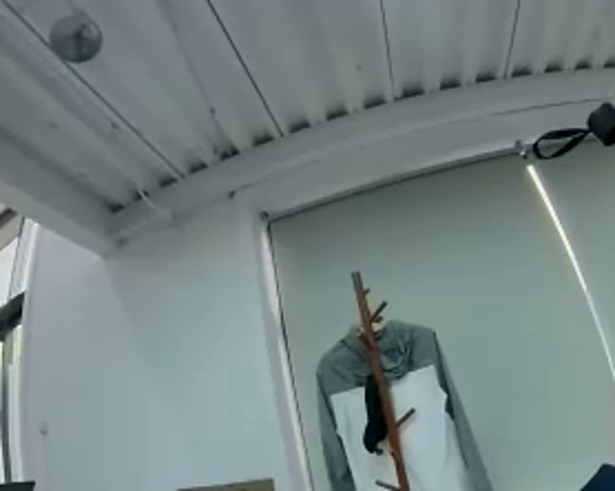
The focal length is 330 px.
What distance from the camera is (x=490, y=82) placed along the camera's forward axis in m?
1.964

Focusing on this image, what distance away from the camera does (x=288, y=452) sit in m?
1.403

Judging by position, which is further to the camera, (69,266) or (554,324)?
(69,266)

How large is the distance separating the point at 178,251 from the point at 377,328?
154.3 centimetres

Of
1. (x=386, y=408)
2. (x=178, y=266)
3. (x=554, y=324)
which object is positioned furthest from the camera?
(x=178, y=266)

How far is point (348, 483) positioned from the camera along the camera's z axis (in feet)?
3.051

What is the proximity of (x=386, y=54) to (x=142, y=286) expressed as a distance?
2.034 m

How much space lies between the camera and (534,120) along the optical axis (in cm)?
190.5

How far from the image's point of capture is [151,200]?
2.354 metres

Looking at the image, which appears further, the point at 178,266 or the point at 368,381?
the point at 178,266

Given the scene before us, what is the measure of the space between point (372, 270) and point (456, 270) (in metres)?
0.482

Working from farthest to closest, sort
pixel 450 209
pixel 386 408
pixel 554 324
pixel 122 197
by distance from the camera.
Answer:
pixel 122 197 → pixel 450 209 → pixel 554 324 → pixel 386 408

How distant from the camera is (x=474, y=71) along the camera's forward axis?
74.66 inches

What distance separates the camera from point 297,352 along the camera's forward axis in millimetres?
1808

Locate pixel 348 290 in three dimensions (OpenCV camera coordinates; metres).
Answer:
(0.231, 0.256, 1.891)

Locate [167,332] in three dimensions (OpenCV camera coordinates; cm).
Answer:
(-85.9, 49.5, 192.7)

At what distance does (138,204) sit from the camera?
2.407 metres

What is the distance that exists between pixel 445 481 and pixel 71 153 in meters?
2.533

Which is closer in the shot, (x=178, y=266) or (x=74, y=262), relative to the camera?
(x=178, y=266)

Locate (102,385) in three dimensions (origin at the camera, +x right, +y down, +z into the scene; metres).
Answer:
(-1.377, 0.845, 1.931)

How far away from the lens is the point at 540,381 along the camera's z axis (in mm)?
1327

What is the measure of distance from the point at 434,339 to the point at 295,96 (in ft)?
5.169

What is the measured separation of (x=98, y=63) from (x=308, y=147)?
1227mm
